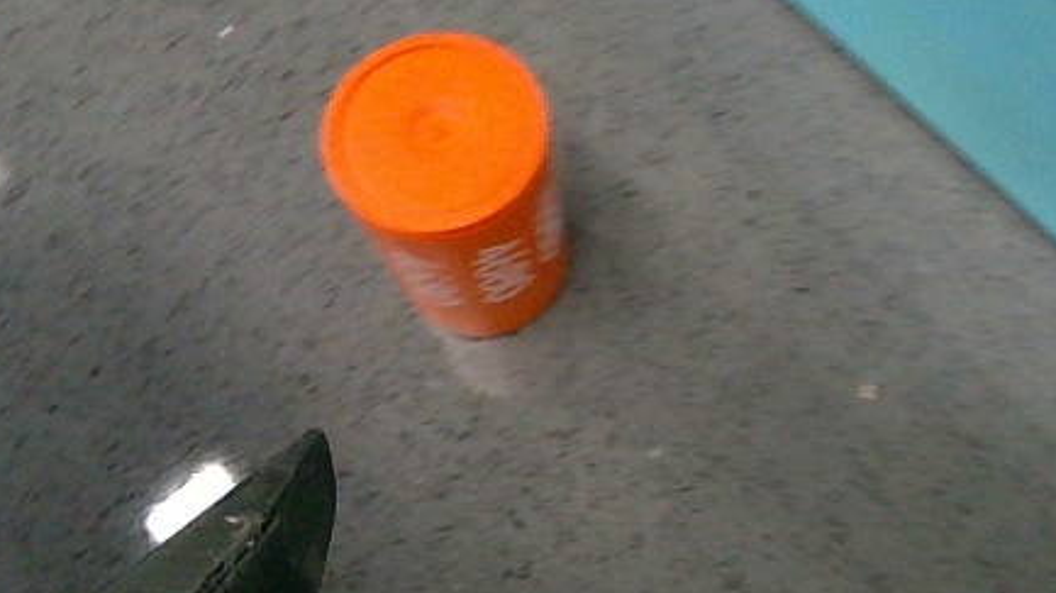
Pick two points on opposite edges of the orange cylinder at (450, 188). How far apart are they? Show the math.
Physical span: about 4.3 cm
Opposite edges: (373, 241), (550, 120)
Span in the image = sqrt((550 - 373)^2 + (241 - 120)^2) = 214 px
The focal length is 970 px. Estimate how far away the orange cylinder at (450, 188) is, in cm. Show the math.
Depth = focal length * physical span / span in the image = 970 * 4.3 / 214 = 19.5 cm
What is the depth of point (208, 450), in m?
0.250
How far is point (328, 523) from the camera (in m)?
0.099
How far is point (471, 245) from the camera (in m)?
0.197
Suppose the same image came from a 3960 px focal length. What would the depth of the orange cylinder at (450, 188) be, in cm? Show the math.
Depth = focal length * physical span / span in the image = 3960 * 4.3 / 214 = 79.6 cm
